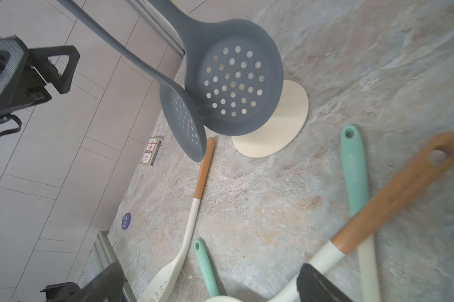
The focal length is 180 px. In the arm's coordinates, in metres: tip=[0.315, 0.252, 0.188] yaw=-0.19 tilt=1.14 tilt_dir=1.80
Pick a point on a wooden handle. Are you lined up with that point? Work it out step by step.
Wooden handle: at (419, 173)
Where the gripper would land if it went straight down: (310, 275)
Offset right in the picture ≈ 0.115 m
Offset up in the picture ≈ 0.071 m
Picture right, in the arm's axes = (cos(yaw), sin(yaw)) = (cos(-0.19), sin(-0.19)) = (0.982, -0.189)
Picture up, in the arm's axes = (-sin(yaw), cos(yaw)) = (0.189, 0.982)
Move = offset right * picture right + offset up * picture up = 0.115 * (0.982, -0.189) + 0.071 * (0.189, 0.982) = (0.126, 0.048) m
New position = tip + move = (0.315, 0.252) + (0.126, 0.048) = (0.441, 0.300) m
Length of the move = sqrt(0.126^2 + 0.048^2) = 0.135 m
Lined up (within 0.02 m)? 0.135 >= 0.02, so no
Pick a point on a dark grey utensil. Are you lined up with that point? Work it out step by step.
Dark grey utensil: at (233, 76)
Where the gripper would land if it went straight down: (310, 275)
Offset right in the picture ≈ 0.005 m (measured parallel to the ground, though from here the point appears left of the landing spot)
Offset up in the picture ≈ 0.180 m
Picture right, in the arm's axes = (cos(yaw), sin(yaw)) = (cos(-0.19), sin(-0.19)) = (0.982, -0.189)
Picture up, in the arm's axes = (-sin(yaw), cos(yaw)) = (0.189, 0.982)
Move = offset right * picture right + offset up * picture up = 0.005 * (0.982, -0.189) + 0.180 * (0.189, 0.982) = (0.039, 0.176) m
New position = tip + move = (0.315, 0.252) + (0.039, 0.176) = (0.354, 0.428) m
Length of the move = sqrt(0.039^2 + 0.176^2) = 0.180 m
Lined up (within 0.02 m)? 0.180 >= 0.02, so no
